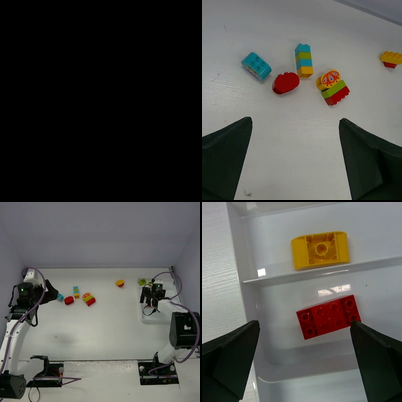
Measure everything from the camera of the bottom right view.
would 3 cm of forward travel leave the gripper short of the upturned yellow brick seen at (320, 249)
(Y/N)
Y
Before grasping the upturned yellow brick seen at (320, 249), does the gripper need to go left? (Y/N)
N
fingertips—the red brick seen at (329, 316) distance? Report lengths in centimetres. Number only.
3.6
